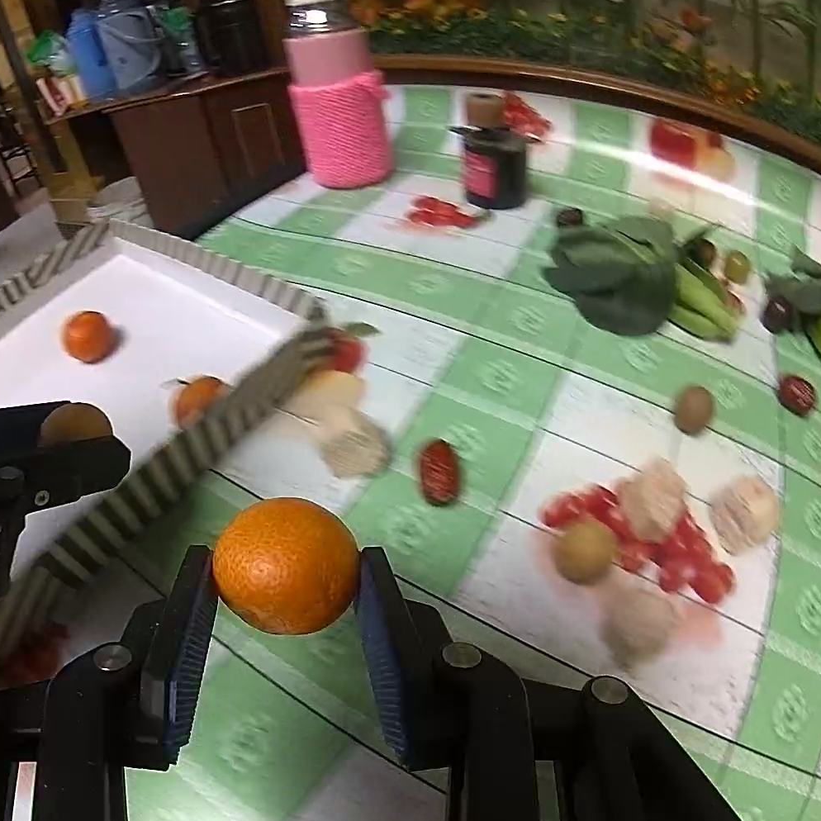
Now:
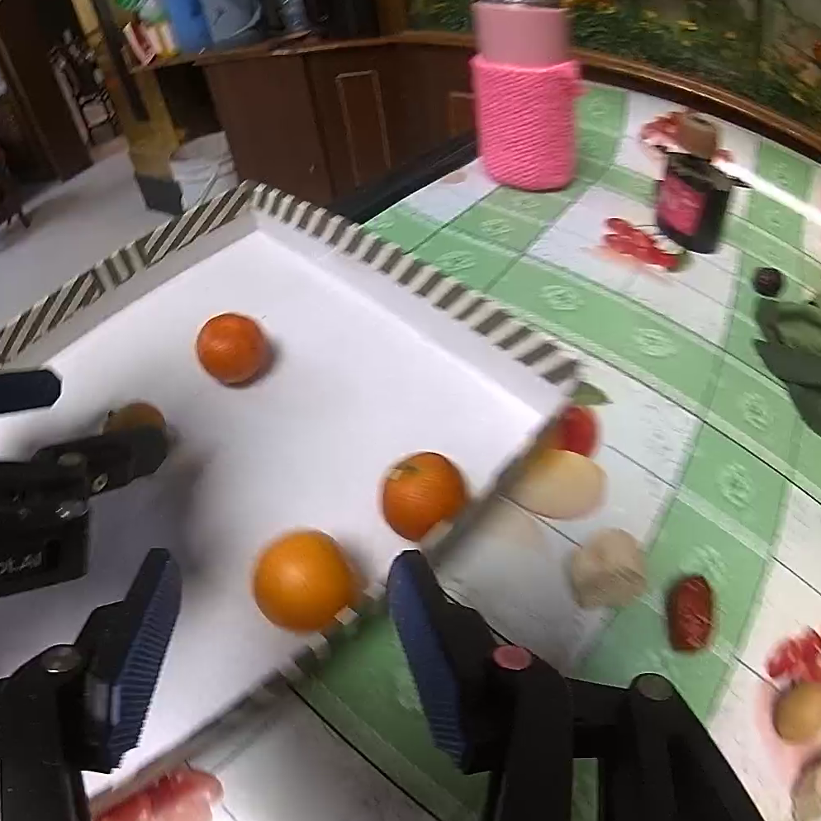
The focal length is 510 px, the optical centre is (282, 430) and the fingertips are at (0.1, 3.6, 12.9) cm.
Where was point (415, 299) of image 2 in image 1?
[219, 282]
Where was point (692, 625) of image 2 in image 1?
[435, 480]
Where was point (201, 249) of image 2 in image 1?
[77, 272]
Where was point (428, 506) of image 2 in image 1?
[191, 403]
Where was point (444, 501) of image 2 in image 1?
[202, 399]
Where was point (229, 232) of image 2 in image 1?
[97, 257]
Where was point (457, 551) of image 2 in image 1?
[236, 448]
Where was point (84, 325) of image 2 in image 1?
out of view
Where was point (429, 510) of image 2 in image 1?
[191, 405]
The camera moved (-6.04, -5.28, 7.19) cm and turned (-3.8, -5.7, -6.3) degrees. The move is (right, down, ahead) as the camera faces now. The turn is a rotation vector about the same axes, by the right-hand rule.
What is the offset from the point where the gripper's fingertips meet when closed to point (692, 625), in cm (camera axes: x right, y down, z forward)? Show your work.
Same point in image 1: (435, 480)
Lens distortion: too large to triangulate
Estimated depth ≈ 12.1 cm
Right of the camera ≈ 13.9 cm
Down from the camera ≈ 6.6 cm
From the fingertips = (right, down, depth) − fingertips = (13.9, 6.6, 12.1) − (0.1, 3.6, 12.9) = (13.8, 3.0, -0.8) cm
Between the fingers? no
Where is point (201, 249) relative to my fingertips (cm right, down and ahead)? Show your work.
Same point in image 1: (77, 272)
Lens distortion: too large to triangulate
Estimated depth ≈ 29.5 cm
Right of the camera ≈ -4.9 cm
Down from the camera ≈ -11.0 cm
From the fingertips = (right, down, depth) − fingertips = (-4.9, -11.0, 29.5) − (0.1, 3.6, 12.9) = (-5.0, -14.6, 16.6) cm
Between the fingers? no
